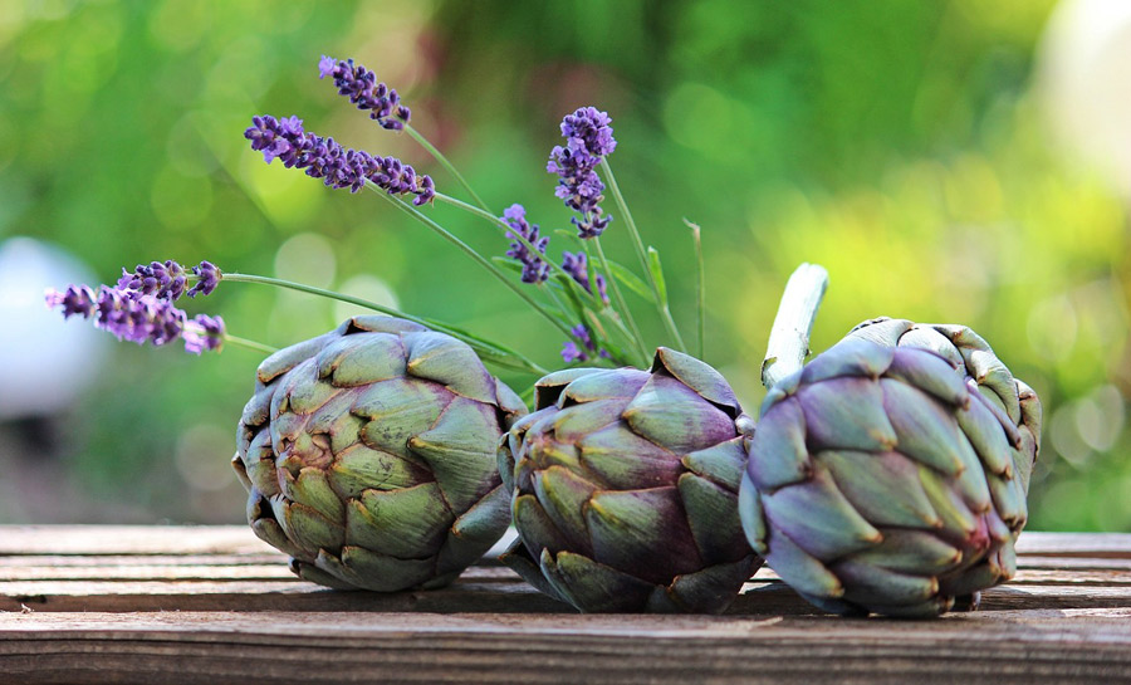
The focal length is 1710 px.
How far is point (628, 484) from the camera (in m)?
0.462
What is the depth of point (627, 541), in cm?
46.0
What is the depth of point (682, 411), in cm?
47.0
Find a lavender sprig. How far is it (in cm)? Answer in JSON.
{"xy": [334, 158], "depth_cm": 51.5}
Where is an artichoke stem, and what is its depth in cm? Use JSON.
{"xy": [793, 323], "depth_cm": 52.9}
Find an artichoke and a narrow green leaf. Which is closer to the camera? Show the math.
Artichoke: pixel (892, 470), depth ≈ 42.6 cm
Narrow green leaf: pixel (701, 279), depth ≈ 55.9 cm
Comparison: 42.6 < 55.9
Closer to the camera: artichoke
